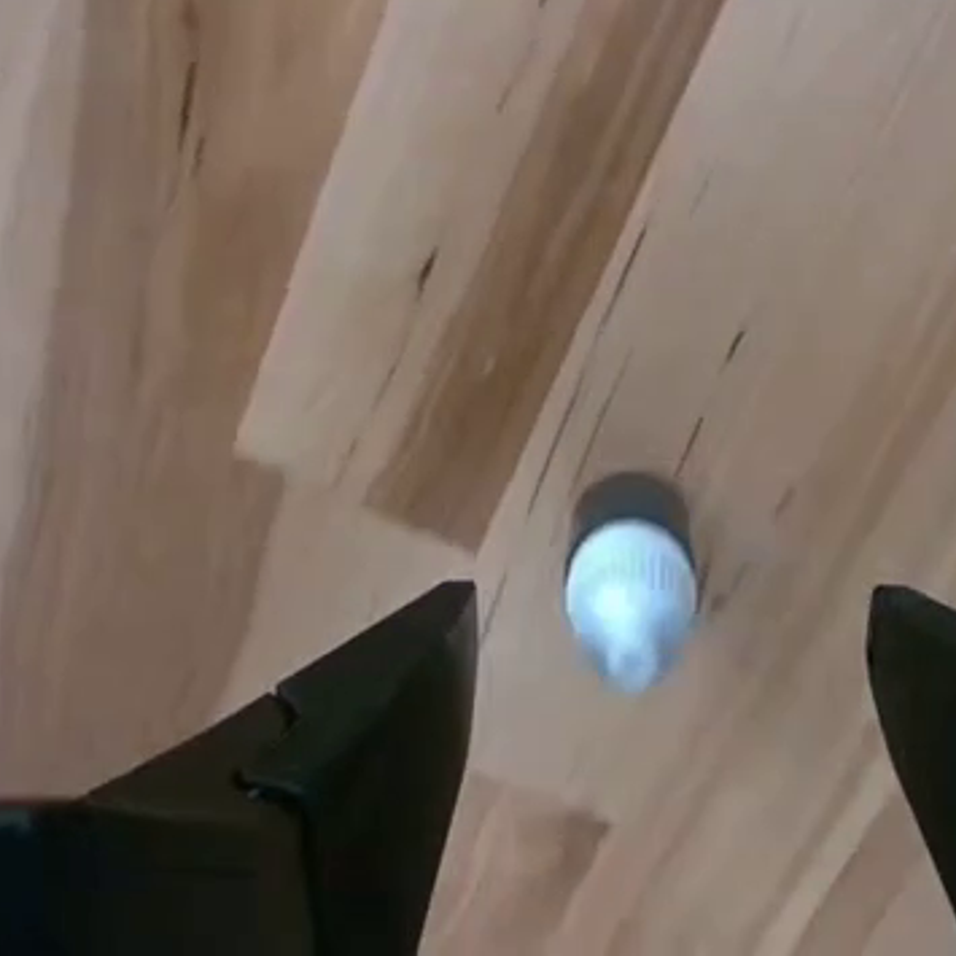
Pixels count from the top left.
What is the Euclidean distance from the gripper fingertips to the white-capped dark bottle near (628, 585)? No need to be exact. About 0.01 m.
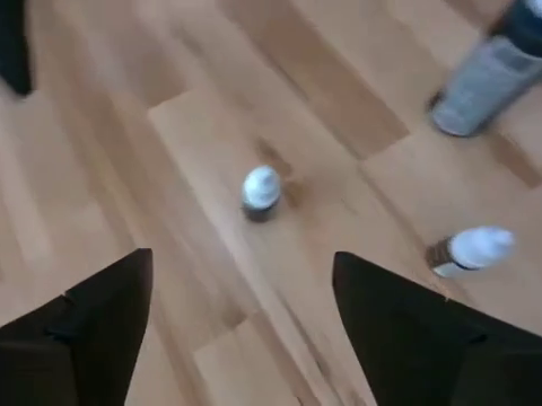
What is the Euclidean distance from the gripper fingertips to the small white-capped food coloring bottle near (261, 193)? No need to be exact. About 0.07 m.
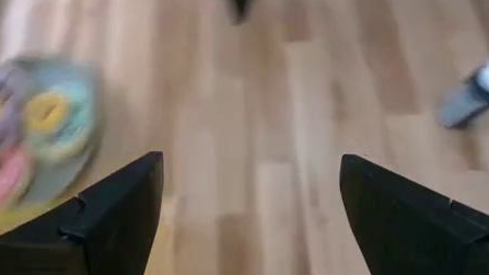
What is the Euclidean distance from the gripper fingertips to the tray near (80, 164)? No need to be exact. About 0.32 m.
